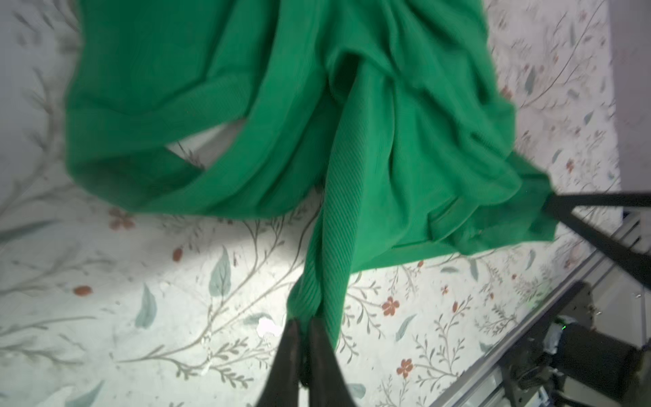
Input: Next, the distance between pixel (536,290) and pixel (240,247). Use centimeters. Reply in plain English.
Output: In the real scene, pixel (536,290) and pixel (240,247) are separated by 38.0 cm, point to point.
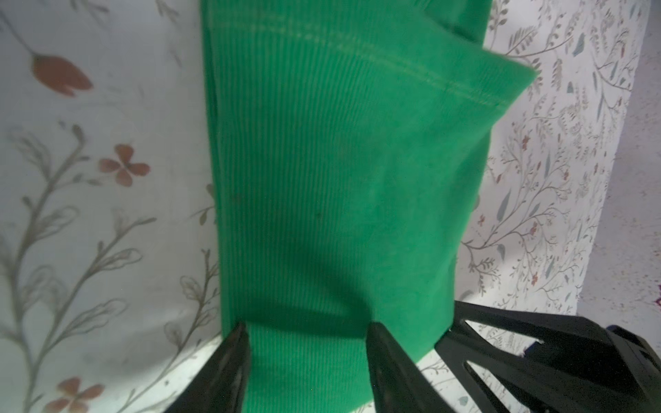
Input: Next, the distance between pixel (303,21) and pixel (377,63). Use centimeters. Reply in plain English.
Output: In the real scene, pixel (303,21) and pixel (377,63) are separated by 2.9 cm, point to point.
